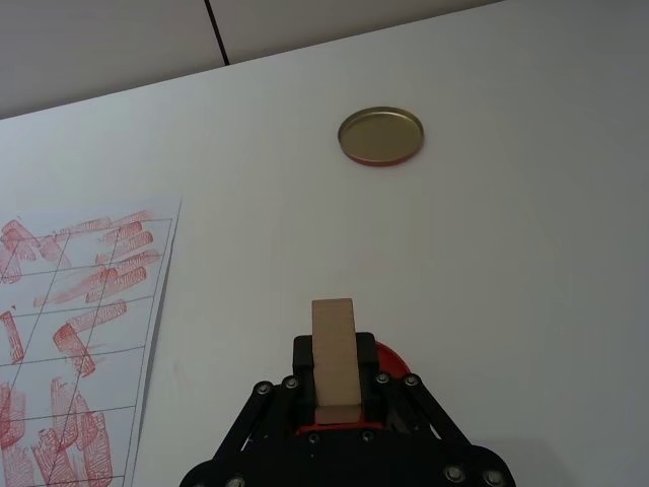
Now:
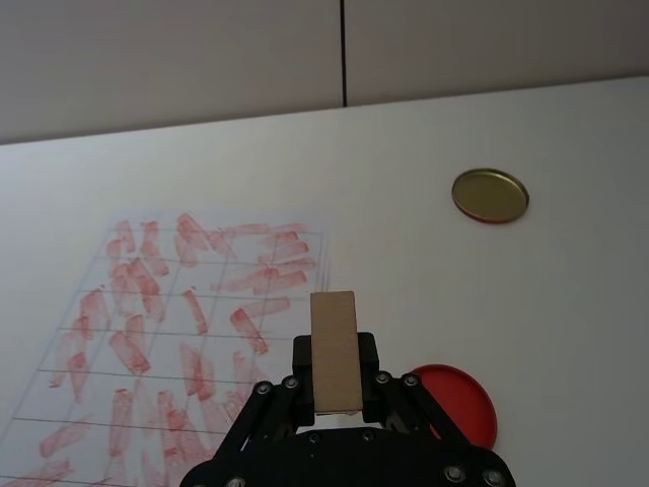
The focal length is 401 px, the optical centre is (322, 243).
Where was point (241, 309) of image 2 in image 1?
[68, 324]
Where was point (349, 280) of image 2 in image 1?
[198, 268]
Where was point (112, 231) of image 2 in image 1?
out of view
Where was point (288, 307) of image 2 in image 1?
[123, 312]
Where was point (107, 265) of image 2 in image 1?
out of view
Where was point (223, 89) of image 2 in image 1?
[62, 71]
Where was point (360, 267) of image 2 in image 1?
[212, 251]
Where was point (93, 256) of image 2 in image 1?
out of view
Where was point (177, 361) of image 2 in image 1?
out of view
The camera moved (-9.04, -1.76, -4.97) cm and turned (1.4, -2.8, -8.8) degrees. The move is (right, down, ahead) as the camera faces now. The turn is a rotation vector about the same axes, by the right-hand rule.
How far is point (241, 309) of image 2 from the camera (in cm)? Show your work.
Match in image 1: (68, 324)
Lens distortion: small
With the camera's turn undone = (68, 324) rotated by (-1.4, 2.8, 8.8) degrees = (84, 294)
Parallax in x = 84 - 241 = -157 px
Pixels from centre = 84 - 322 = -238 px
Depth = (focal length * move right - pixels from centre * move ahead) / parallax = (401 * (-9.04) - (-238) * (-4.97)) / (-157) = (-3625.04 - 1182.86) / (-157) = -4807.9 / (-157) = 30.6 cm
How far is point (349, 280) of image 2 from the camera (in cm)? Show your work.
Match in image 1: (198, 268)
Lens distortion: small
With the camera's turn undone = (198, 268) rotated by (-1.4, 2.8, 8.8) degrees = (216, 260)
Parallax in x = 216 - 349 = -133 px
Pixels from centre = 216 - 322 = -106 px
Depth = (focal length * move right - pixels from centre * move ahead) / parallax = (401 * (-9.04) - (-106) * (-4.97)) / (-133) = (-3625.04 - 526.82) / (-133) = -4151.86 / (-133) = 31.2 cm
